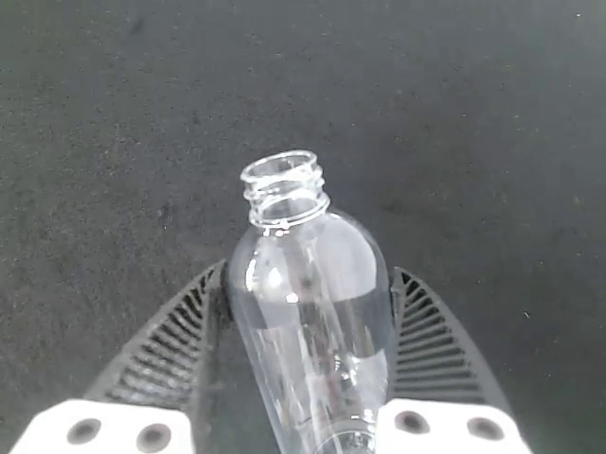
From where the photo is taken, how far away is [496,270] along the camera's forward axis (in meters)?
0.261

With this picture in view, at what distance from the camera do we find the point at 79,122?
0.322m

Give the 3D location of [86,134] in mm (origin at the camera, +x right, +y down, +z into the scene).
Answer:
(-155, -65, 317)

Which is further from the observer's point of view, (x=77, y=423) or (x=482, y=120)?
(x=482, y=120)

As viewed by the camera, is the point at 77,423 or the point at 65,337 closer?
the point at 77,423

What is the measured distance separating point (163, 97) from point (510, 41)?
256 millimetres

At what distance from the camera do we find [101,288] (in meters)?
0.278

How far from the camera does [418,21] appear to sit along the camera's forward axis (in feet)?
1.050

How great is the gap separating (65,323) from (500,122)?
1.026 feet

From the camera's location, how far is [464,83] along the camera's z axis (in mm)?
301

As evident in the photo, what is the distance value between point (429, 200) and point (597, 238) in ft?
0.333

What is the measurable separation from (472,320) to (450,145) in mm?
115

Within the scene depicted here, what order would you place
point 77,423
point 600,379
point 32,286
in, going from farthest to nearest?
point 32,286 > point 600,379 > point 77,423

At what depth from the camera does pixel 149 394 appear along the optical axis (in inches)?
3.51

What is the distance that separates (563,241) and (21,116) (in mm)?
390

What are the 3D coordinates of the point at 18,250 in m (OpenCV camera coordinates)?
(-0.190, 0.019, 0.293)

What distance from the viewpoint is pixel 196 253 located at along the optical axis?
0.280 m

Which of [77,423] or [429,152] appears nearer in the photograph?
[77,423]

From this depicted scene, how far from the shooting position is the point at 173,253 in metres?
0.282

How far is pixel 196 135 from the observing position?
30.9 centimetres

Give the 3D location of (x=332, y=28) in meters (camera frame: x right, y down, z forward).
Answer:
(0.027, -0.147, 0.327)

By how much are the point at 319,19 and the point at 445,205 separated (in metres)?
0.174

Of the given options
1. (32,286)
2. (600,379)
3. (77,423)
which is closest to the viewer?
(77,423)
